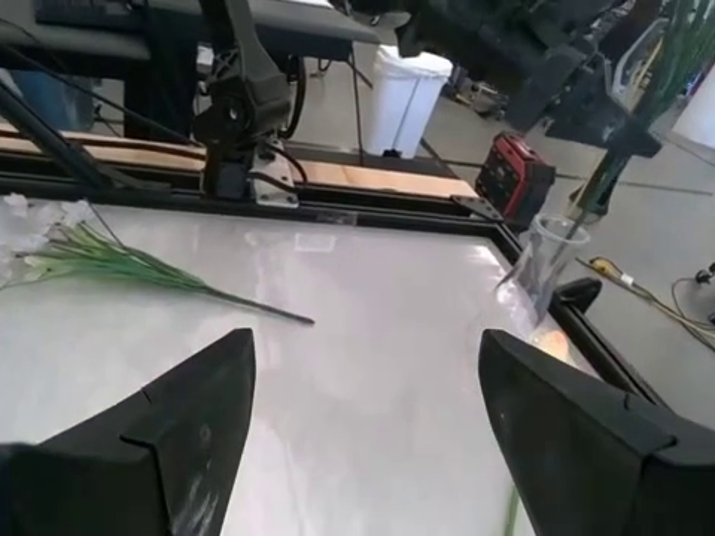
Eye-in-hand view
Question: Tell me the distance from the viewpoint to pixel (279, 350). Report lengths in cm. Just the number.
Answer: 41.0

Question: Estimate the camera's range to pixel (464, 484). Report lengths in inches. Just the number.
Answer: 14.0

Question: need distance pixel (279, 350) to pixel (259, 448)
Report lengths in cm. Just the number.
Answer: 9.6

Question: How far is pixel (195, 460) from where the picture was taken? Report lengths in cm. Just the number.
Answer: 6.8

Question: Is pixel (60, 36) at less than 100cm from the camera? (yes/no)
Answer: Yes.

